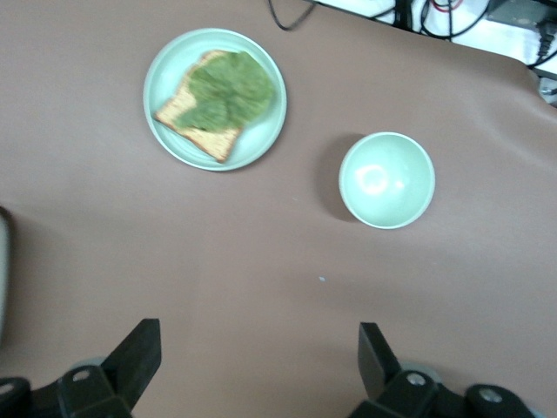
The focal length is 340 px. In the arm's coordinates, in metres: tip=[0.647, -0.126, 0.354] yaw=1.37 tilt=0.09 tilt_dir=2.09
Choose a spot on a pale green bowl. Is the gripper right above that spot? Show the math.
Pale green bowl: pixel (387, 173)
Where the gripper would land: (259, 246)
Error right in the picture ≈ 0.196 m
Error up in the picture ≈ 0.107 m
Picture right, in the arm's axes = (cos(yaw), sin(yaw)) = (cos(1.37), sin(1.37)) = (0.199, 0.980)
Picture up, in the arm's axes = (-sin(yaw), cos(yaw)) = (-0.980, 0.199)
Move = error right × picture right + error up × picture up = 0.196 × (0.199, 0.980) + 0.107 × (-0.980, 0.199) = (-0.066, 0.213) m
Goal = tip + move = (0.647, -0.126) + (-0.066, 0.213) = (0.581, 0.087) m
Length of the move = √((-0.066)² + 0.213²) = 0.223 m
Lined up (within 0.02 m)? 0.223 ≥ 0.02, so no
